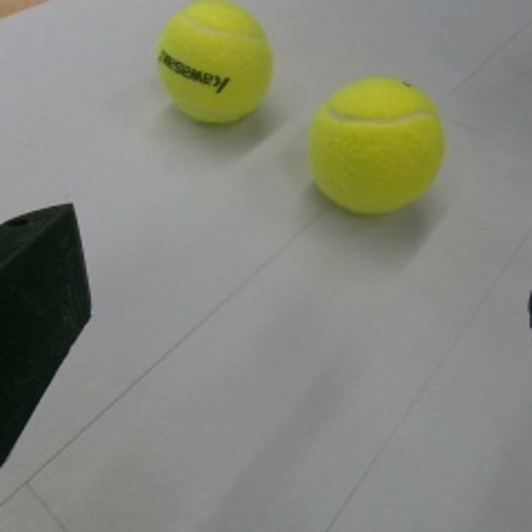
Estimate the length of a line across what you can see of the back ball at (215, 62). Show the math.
Physical size ≈ 6.2 cm
Edge pixels: (158, 62), (271, 62)
Size in the image = 271 − 158 = 113 px
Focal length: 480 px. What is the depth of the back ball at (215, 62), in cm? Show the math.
Depth = focal length × physical size / size in the image = 480 × 6.2 / 113 = 26.3 cm
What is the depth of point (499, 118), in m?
0.322
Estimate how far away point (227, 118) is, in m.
0.282
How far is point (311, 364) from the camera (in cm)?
20.5
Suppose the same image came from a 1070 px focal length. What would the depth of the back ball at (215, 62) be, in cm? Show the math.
Depth = focal length × physical size / size in the image = 1070 × 6.2 / 113 = 58.7 cm
